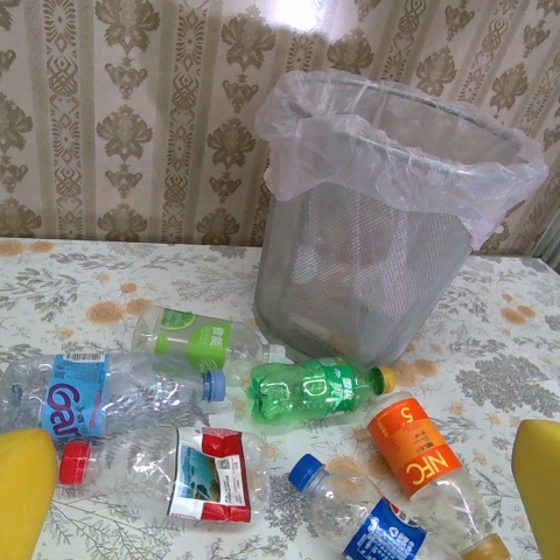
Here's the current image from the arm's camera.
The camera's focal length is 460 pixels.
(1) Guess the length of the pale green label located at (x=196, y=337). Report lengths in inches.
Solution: Taking its longest dimension, the pale green label located at (x=196, y=337) measures about 2.8 inches.
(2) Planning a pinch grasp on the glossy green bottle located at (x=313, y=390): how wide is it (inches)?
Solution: Edge to edge, the glossy green bottle located at (x=313, y=390) spans 2.2 inches.
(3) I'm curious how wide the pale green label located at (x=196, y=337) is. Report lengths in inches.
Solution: A grasp on the pale green label located at (x=196, y=337) requires a jaw opening of about 2.0 inches.
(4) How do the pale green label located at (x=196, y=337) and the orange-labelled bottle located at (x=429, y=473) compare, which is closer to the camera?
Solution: Of the orange-labelled bottle located at (x=429, y=473) and the pale green label located at (x=196, y=337), the one nearer the lens is the orange-labelled bottle.
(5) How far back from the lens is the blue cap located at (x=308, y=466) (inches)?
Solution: From where the picture was taken, the blue cap located at (x=308, y=466) is about 15.3 inches away.
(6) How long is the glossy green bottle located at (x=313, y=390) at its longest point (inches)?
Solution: The longest measurement of the glossy green bottle located at (x=313, y=390) is around 6.2 inches.
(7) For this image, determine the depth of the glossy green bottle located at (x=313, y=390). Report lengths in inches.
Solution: The glossy green bottle located at (x=313, y=390) is at a depth of 17.7 inches.
